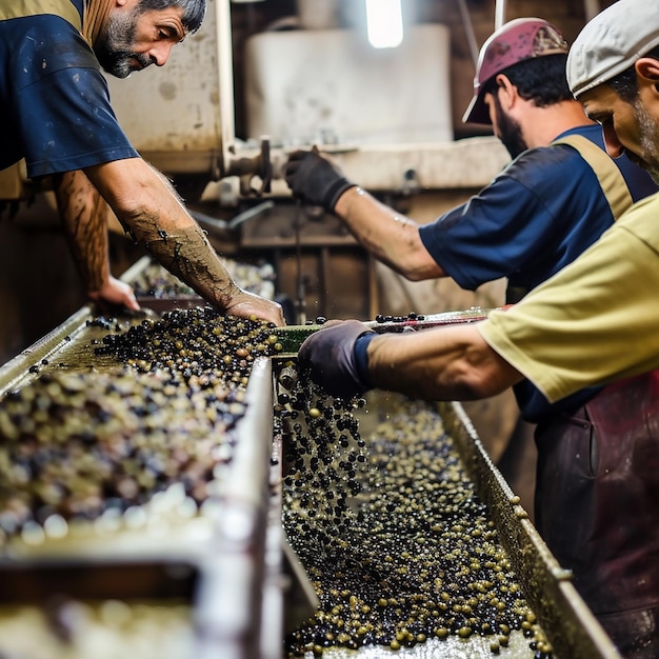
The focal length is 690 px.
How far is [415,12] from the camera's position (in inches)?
288

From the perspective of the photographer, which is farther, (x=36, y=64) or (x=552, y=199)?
(x=552, y=199)

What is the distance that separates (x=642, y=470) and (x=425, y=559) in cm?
86

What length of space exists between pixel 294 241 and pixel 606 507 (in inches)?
137

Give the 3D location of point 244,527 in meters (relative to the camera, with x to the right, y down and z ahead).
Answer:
(-0.12, 0.28, 0.99)

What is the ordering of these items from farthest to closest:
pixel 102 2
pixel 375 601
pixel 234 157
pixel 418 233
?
pixel 234 157 > pixel 418 233 > pixel 102 2 > pixel 375 601

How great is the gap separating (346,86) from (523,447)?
3664 millimetres

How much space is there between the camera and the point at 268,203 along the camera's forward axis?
5348 mm

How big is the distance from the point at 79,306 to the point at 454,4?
498 cm

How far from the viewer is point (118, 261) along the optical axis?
18.4ft

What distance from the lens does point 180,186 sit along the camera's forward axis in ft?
13.8

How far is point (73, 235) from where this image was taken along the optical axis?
3.63m

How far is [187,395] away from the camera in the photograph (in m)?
1.78

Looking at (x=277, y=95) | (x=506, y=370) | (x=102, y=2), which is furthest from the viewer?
(x=277, y=95)

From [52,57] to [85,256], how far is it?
141 cm

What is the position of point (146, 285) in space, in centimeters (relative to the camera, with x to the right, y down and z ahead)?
(-120, -29, 454)

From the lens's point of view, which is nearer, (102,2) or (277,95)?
(102,2)

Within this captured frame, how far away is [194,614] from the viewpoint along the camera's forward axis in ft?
2.92

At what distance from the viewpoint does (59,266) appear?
206 inches

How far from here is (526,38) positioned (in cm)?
322

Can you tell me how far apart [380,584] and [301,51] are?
17.7 feet

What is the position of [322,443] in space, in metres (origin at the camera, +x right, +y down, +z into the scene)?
(-0.02, 0.41, 2.48)

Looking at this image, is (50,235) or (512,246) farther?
(50,235)
